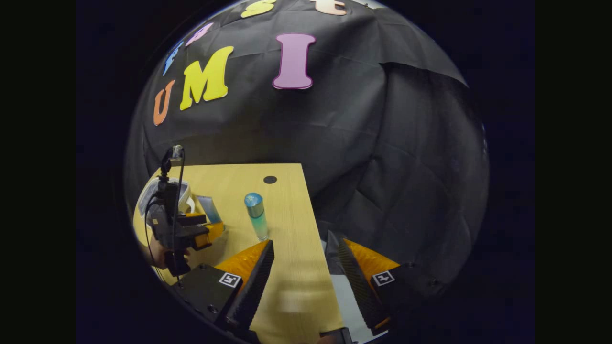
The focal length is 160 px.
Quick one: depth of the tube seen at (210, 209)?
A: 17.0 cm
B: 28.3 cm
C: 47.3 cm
B
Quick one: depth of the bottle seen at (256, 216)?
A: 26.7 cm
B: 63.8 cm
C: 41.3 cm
A
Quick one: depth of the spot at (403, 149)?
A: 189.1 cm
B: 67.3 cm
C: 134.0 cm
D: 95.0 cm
B
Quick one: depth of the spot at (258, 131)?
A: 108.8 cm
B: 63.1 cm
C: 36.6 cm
B
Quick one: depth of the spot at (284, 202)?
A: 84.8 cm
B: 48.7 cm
B
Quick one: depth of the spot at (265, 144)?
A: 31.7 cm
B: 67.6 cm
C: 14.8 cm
B
